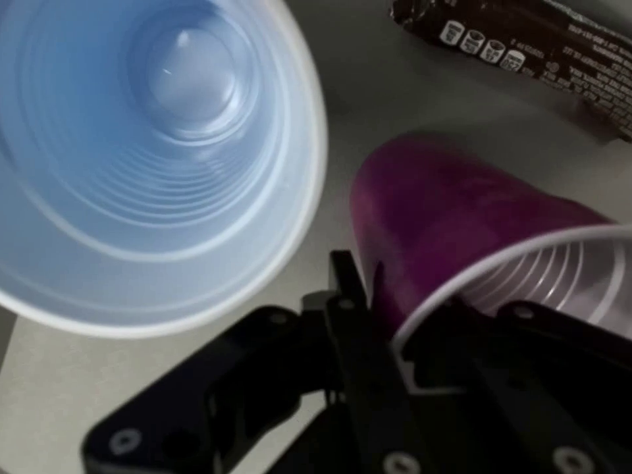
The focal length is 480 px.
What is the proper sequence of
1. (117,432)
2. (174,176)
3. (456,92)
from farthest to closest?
(456,92) > (174,176) > (117,432)

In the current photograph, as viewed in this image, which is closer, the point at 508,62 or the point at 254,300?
the point at 508,62

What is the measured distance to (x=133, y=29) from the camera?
0.183 m

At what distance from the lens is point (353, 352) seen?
100 mm

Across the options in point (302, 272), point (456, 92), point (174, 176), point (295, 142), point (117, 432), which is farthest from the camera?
point (302, 272)

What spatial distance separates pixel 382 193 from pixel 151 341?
0.538 feet

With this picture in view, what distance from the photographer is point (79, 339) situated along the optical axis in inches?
10.16

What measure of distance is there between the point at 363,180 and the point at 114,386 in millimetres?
192

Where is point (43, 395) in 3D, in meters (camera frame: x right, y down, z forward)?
(-0.161, 0.093, 0.274)

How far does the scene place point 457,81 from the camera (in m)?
0.214

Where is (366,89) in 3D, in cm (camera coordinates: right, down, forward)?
(2.2, -6.4, 21.1)

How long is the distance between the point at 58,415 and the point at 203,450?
254 mm

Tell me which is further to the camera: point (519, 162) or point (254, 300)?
point (254, 300)

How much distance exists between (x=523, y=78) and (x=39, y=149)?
0.194 meters

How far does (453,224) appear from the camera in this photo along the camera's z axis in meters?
0.129

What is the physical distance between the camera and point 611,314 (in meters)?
0.167

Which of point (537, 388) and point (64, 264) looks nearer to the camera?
point (537, 388)

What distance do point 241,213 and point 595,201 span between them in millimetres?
192

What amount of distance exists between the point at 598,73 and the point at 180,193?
6.44 inches

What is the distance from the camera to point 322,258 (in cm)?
24.7

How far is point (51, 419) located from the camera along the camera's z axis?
0.928 ft

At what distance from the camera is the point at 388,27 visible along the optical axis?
0.658 feet

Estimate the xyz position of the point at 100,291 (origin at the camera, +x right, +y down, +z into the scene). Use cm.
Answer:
(-5.7, 1.5, 12.4)
